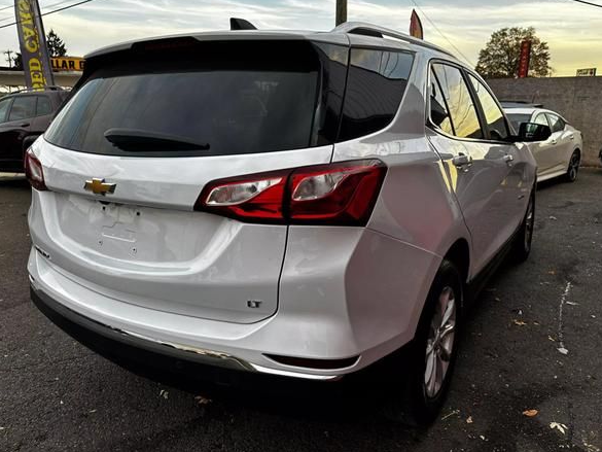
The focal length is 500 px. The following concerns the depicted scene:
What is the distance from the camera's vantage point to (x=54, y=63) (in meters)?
33.6

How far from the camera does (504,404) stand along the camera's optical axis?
2.55 meters

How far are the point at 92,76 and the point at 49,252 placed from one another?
2.83 ft

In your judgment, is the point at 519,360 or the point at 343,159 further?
the point at 519,360

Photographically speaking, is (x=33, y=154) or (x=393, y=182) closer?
(x=393, y=182)

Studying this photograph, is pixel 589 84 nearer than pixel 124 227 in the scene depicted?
No

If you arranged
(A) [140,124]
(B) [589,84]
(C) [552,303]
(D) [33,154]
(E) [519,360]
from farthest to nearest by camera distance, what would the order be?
(B) [589,84], (C) [552,303], (E) [519,360], (D) [33,154], (A) [140,124]

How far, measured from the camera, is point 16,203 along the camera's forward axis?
8.08 m

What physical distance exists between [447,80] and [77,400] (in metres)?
2.61

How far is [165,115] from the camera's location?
6.26 ft

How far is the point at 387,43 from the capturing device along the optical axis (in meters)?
2.17

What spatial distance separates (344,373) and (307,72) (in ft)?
3.42

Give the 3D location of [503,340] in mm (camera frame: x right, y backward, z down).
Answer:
(1356, -3292, 764)

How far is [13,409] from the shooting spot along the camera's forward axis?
2505mm

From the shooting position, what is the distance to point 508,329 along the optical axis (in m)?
3.45

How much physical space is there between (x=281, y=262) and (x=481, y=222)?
1663 mm

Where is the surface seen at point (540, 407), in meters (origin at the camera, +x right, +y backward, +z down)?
(1.23, -2.52, 0.93)

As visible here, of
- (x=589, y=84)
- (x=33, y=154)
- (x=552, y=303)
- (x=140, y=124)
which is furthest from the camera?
(x=589, y=84)

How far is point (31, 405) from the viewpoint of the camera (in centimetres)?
255

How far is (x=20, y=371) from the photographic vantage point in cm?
287

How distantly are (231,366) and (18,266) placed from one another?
3922 mm

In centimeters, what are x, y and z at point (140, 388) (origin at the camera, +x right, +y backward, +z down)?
(-87, -270, 88)

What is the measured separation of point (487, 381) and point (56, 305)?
2.27 meters
